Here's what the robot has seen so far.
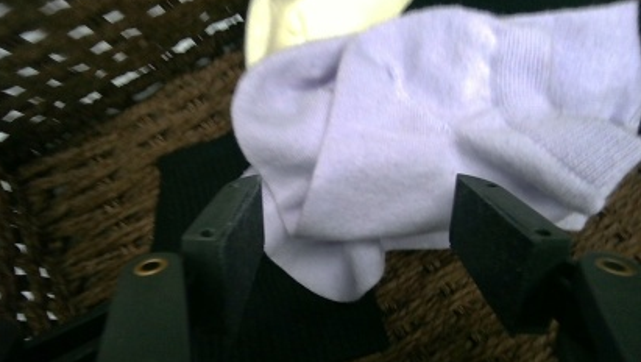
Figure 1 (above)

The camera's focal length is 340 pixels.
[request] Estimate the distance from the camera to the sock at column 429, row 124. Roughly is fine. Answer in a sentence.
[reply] That's 11 cm.
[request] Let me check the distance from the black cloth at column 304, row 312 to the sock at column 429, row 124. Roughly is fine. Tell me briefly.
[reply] Roughly 9 cm.
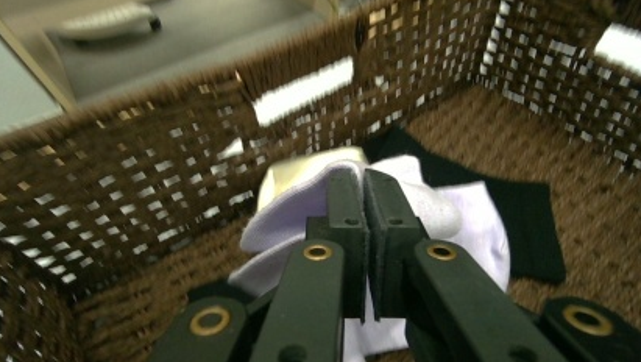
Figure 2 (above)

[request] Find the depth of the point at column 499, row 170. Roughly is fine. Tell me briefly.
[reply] Close to 26 cm.
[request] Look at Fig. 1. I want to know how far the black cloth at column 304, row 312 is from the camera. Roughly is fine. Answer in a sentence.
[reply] The depth is 14 cm.
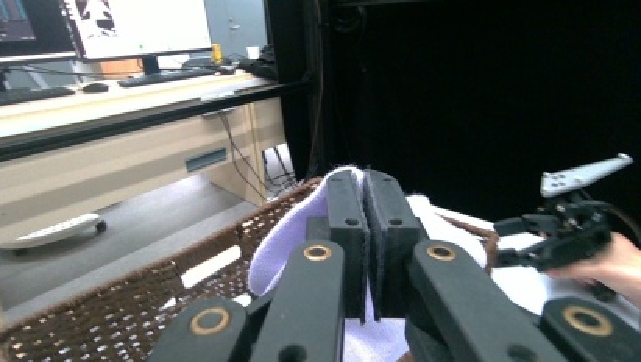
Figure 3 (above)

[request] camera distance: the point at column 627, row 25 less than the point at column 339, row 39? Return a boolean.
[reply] true
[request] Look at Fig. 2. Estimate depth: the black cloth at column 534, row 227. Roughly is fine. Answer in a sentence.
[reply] That's 22 cm.
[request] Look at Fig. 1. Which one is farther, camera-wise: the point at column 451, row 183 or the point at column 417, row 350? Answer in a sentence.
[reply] The point at column 417, row 350 is more distant.
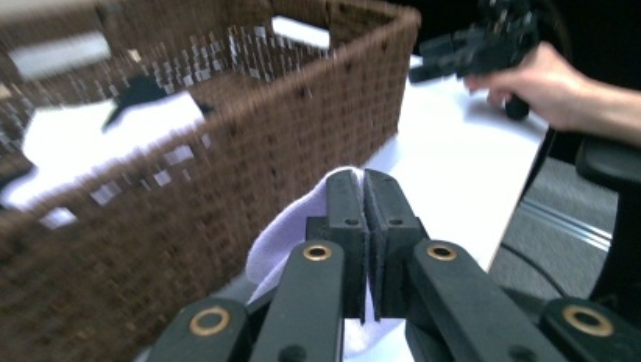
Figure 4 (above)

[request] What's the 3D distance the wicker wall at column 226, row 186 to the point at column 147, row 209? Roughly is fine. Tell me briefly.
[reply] Just about 4 cm.
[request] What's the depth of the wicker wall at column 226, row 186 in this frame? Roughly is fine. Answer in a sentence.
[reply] It's roughly 18 cm from the lens.
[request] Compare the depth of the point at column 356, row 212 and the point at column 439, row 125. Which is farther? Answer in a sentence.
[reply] The point at column 439, row 125 is farther.
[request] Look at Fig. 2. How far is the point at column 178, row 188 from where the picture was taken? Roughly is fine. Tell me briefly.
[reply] 21 cm from the camera.
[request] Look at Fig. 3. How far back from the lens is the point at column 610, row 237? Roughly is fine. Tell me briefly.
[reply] 37 cm, roughly.
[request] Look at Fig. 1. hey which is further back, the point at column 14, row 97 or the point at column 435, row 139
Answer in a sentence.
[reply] That's the point at column 14, row 97.
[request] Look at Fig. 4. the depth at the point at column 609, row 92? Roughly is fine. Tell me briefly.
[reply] Close to 32 cm.
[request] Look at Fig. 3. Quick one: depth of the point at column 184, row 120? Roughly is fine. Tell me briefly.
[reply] 154 cm.
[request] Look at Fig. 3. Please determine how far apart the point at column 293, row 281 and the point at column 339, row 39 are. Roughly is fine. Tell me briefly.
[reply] Roughly 161 cm in a straight line.
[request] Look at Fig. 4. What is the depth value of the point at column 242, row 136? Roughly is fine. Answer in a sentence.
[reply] That's 17 cm.
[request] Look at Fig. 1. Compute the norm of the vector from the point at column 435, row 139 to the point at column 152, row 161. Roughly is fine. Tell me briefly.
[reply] About 13 cm, straight-line.
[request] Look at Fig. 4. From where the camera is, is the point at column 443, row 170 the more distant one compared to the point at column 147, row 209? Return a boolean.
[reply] true
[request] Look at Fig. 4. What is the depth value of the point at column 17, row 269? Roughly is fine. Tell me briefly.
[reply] 11 cm from the camera.
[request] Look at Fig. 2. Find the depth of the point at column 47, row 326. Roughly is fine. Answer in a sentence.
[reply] Its depth is about 17 cm.
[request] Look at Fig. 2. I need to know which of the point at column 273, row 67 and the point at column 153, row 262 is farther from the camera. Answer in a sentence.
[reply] My answer is the point at column 153, row 262.
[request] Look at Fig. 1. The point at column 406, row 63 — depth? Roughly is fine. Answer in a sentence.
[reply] Its depth is about 12 cm.
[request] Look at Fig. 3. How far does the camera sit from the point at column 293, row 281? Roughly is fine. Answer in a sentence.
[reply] The depth is 6 cm.
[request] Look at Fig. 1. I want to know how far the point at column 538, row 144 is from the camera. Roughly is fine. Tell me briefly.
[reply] Roughly 10 cm from the viewpoint.
